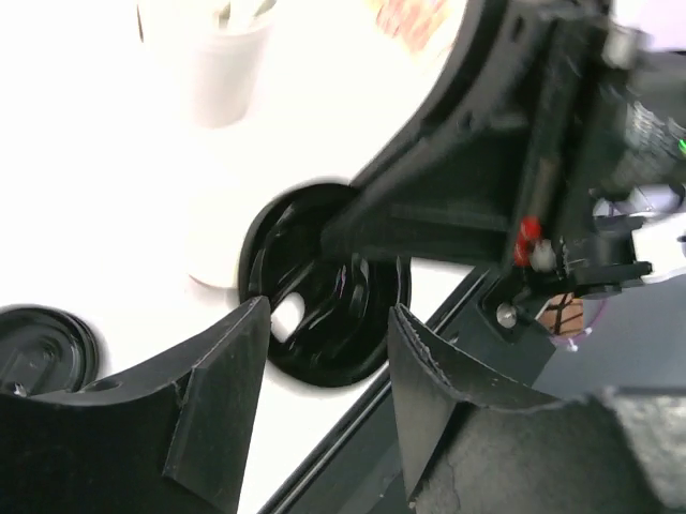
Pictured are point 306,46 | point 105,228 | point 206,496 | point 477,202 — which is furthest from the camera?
point 306,46

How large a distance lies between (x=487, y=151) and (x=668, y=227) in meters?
0.339

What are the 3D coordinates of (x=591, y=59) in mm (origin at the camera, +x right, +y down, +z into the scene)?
(79, -64, 132)

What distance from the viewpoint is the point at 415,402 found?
0.092 m

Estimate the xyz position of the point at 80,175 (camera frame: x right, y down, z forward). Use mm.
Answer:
(-235, -79, 378)

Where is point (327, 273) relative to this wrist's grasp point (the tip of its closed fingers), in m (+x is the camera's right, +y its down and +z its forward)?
(-0.001, -0.012, 0.035)

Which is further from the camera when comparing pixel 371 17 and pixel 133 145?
pixel 371 17

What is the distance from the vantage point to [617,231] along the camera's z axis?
16.07 inches

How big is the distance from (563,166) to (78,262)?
1.232 ft

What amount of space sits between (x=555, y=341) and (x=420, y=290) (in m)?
0.210

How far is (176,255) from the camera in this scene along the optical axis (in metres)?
0.394

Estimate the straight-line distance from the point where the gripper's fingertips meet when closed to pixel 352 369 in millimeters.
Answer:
39

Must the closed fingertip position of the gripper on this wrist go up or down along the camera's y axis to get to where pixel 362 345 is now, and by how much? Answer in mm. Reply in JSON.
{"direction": "down", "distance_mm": 19}

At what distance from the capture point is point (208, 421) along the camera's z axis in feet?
0.288

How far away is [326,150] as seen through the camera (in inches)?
18.75

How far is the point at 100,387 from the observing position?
7.4cm

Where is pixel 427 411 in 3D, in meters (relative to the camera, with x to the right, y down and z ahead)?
(0.016, 0.029, 0.080)

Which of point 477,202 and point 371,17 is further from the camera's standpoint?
point 371,17

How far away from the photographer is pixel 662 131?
148mm

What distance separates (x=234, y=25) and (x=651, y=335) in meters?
0.683

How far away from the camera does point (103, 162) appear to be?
387mm

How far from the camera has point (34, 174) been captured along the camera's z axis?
36.5cm

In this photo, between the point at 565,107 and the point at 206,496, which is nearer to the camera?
the point at 206,496

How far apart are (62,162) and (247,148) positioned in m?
0.169

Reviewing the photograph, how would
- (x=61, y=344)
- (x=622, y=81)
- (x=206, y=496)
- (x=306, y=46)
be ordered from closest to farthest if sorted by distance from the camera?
(x=206, y=496) → (x=622, y=81) → (x=61, y=344) → (x=306, y=46)

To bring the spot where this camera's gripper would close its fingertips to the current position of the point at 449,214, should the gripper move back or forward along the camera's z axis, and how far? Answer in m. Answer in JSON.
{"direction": "forward", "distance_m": 0.024}

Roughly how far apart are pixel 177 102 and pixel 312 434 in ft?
1.111
